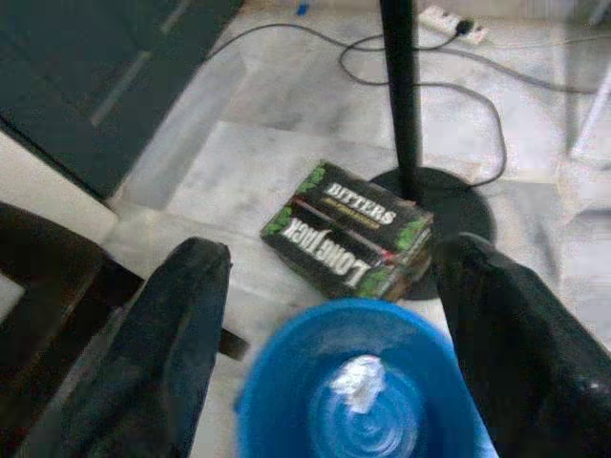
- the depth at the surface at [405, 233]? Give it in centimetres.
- 57.4 cm
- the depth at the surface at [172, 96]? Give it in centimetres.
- 101.8 cm
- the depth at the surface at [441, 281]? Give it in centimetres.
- 9.8 cm
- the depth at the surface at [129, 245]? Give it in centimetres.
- 86.8 cm
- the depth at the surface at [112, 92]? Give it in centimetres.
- 87.0 cm
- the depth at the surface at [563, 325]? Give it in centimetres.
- 6.1 cm
